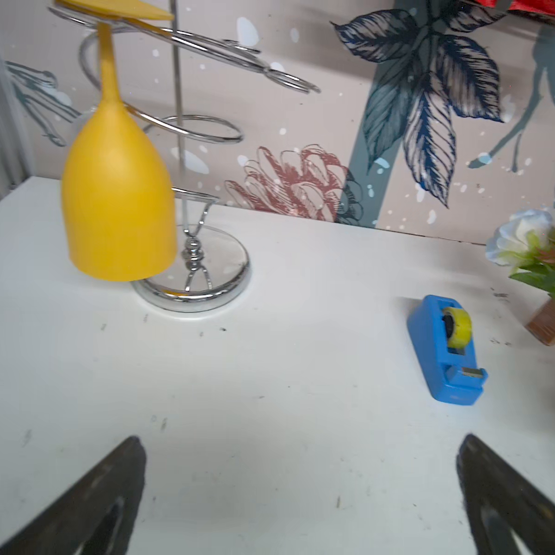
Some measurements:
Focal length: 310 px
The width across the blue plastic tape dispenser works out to 65 millimeters.
